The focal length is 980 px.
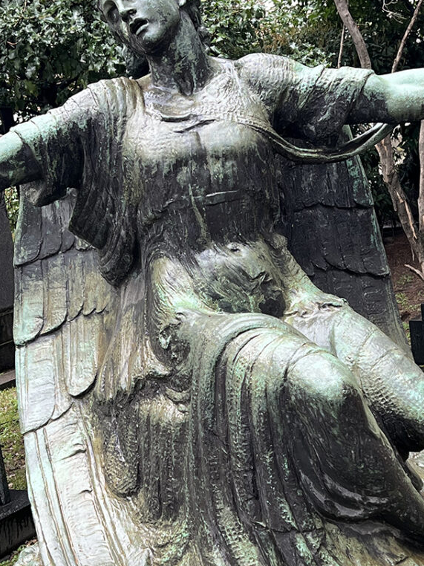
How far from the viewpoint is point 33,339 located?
3538 mm

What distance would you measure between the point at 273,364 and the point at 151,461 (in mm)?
645

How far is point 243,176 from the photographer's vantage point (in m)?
3.14

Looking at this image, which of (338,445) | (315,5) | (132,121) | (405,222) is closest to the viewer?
(338,445)

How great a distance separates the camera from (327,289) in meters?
3.70

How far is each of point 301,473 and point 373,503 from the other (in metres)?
0.23

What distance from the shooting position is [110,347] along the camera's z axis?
3427mm

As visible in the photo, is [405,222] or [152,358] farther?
[405,222]

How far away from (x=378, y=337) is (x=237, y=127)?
2.62 feet

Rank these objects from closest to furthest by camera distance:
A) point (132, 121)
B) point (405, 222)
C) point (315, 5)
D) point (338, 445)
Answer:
point (338, 445), point (132, 121), point (405, 222), point (315, 5)

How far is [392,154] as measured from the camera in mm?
7910

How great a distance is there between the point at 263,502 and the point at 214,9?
432 cm

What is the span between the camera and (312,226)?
3.67 m

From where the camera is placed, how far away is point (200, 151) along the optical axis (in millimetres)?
3104

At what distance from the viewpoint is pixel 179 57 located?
10.4 ft

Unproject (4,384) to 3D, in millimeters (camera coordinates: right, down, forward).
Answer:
(-1768, 866, 8384)

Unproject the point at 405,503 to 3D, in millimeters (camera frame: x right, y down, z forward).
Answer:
(577, 657, 2887)

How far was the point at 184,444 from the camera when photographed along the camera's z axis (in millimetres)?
3042

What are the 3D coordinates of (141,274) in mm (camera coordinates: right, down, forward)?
(-241, -29, 3367)

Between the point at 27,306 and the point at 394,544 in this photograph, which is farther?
the point at 27,306

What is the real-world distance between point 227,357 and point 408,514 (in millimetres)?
729

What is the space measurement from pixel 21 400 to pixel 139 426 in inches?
21.2
